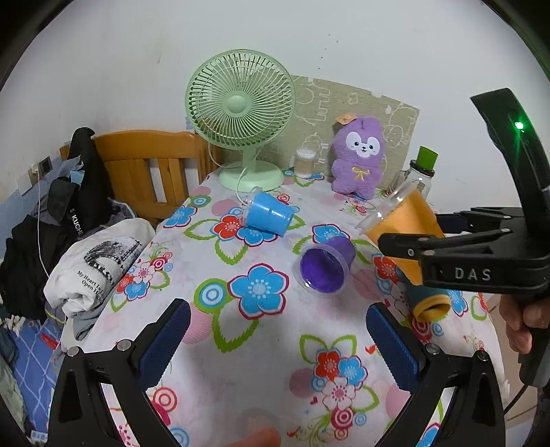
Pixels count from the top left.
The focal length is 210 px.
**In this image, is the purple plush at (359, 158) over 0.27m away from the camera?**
Yes.

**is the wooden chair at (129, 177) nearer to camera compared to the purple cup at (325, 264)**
No.

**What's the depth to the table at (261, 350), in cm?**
22.8cm.

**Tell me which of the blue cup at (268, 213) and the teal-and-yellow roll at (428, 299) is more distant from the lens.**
The blue cup.

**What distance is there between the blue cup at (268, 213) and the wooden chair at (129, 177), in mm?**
694mm.

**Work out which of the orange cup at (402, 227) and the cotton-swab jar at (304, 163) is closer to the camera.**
The orange cup.

